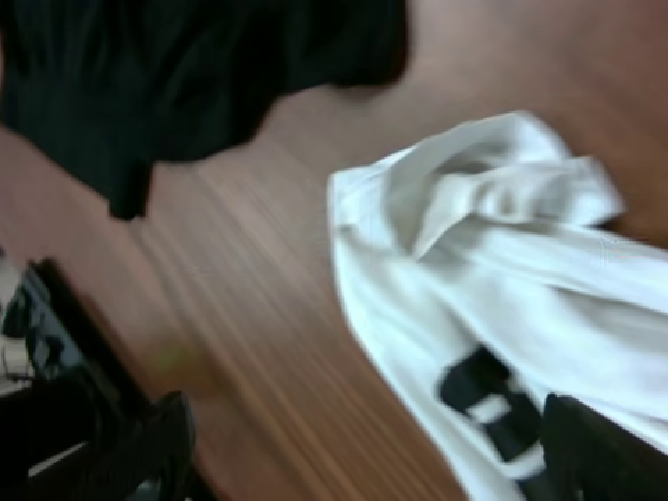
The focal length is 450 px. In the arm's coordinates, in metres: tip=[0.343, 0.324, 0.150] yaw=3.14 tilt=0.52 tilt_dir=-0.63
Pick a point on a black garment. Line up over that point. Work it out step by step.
Black garment: pixel (148, 78)
Where the gripper would land: (497, 289)
Error right in the picture ≈ -0.263 m
Error up in the picture ≈ 0.130 m
Picture right, in the arm's axes = (cos(yaw), sin(yaw)) = (cos(3.14), sin(3.14)) = (-1.000, 0.002)
Picture up, in the arm's axes = (-sin(yaw), cos(yaw)) = (-0.002, -1.000)
Move = error right × picture right + error up × picture up = -0.263 × (-1.000, 0.002) + 0.130 × (-0.002, -1.000) = (0.263, -0.131) m
Target = tip + move = (0.343, 0.324) + (0.263, -0.131) = (0.606, 0.193) m
Length of the move = √(0.263² + (-0.131)²) = 0.294 m
Lined up before moving (within 0.02 m)? 0.294 ≥ 0.02, so no
